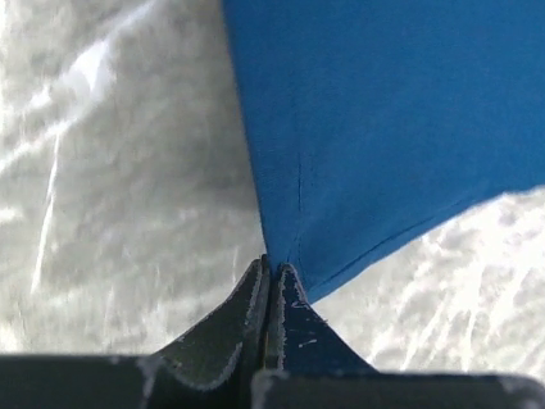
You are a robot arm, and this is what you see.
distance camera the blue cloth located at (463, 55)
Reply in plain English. The image puts the blue cloth located at (463, 55) at a depth of 202 millimeters.
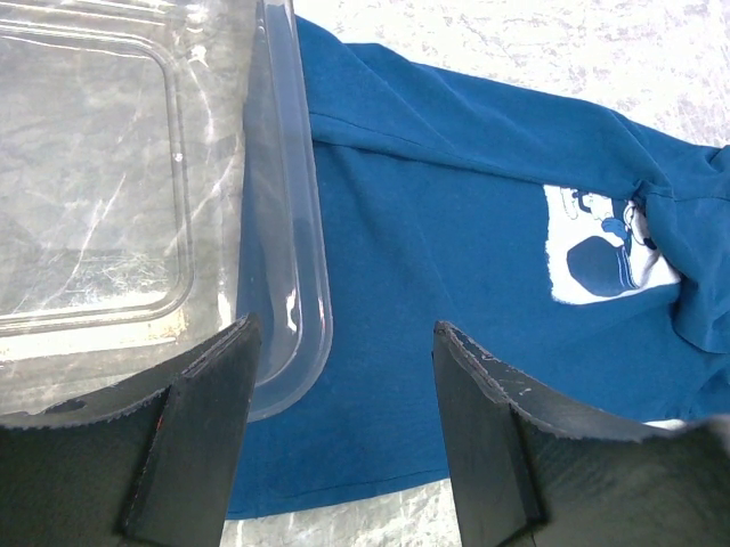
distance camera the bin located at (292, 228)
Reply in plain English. The image puts the bin located at (292, 228) at a depth of 221 millimeters.
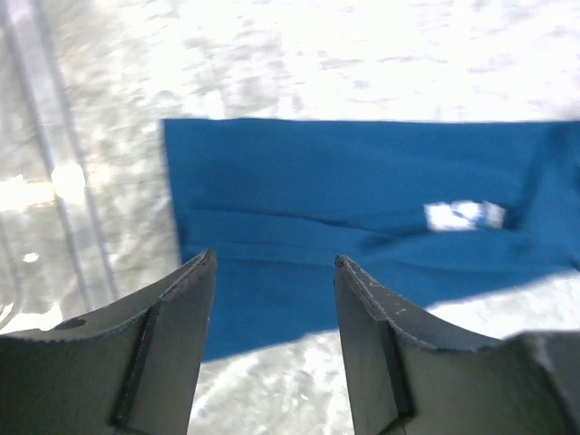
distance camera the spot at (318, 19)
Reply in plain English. The image puts the spot at (318, 19) at a depth of 310 millimeters.
